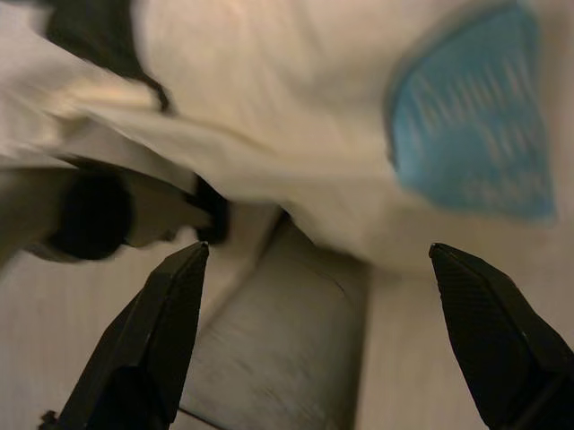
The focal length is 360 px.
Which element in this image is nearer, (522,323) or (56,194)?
(522,323)

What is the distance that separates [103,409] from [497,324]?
0.080 meters

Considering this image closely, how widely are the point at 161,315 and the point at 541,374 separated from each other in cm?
7.4

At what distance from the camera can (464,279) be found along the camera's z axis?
9.1 cm

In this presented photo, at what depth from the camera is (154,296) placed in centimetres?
8.0

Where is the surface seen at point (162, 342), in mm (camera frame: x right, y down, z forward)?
(-25, 27, 73)

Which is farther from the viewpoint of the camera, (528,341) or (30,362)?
(30,362)

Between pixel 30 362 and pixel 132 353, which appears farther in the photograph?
pixel 30 362

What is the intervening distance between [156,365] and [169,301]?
0.043 feet

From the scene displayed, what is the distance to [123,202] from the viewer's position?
37.7 cm

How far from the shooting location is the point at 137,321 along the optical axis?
0.242 feet

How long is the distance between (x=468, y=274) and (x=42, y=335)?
1.032 m

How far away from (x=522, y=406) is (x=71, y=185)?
36.0 cm

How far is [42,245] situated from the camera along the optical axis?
1.080 ft

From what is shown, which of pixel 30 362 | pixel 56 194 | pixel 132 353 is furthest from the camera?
pixel 30 362

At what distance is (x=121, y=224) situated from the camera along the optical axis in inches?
14.87

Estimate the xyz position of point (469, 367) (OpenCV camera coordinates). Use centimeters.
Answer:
(4.4, 3.8, 8.7)

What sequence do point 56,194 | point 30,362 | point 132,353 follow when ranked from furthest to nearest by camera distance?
point 30,362 > point 56,194 > point 132,353

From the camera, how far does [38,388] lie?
86.8 centimetres

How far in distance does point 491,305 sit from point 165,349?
0.238 feet

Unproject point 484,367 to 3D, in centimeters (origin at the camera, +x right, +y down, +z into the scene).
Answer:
(4.5, 3.6, 8.2)

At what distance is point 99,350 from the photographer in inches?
2.79

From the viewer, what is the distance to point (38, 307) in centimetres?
85.9
